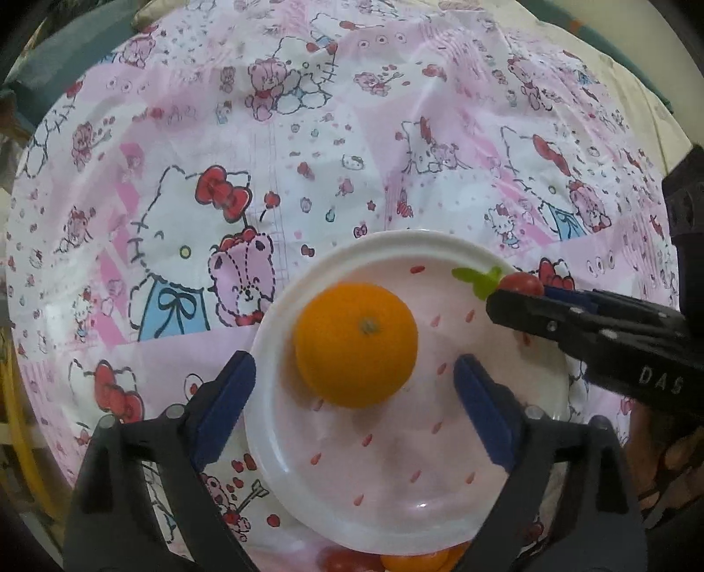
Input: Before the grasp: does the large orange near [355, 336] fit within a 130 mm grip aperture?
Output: Yes.
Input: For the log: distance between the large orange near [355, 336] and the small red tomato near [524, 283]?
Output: Approximately 93 mm.
